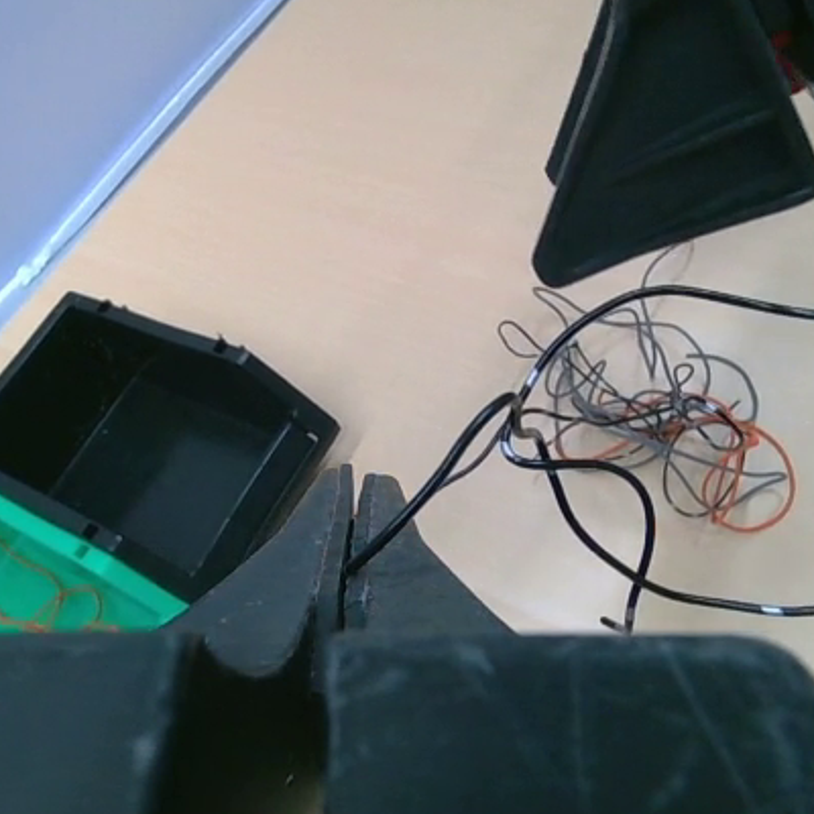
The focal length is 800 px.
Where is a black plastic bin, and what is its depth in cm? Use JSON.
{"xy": [133, 430], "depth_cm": 50.2}
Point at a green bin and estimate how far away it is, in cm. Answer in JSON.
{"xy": [25, 572], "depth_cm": 46.4}
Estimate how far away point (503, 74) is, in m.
0.593
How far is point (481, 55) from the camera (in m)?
0.609
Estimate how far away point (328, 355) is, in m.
0.496
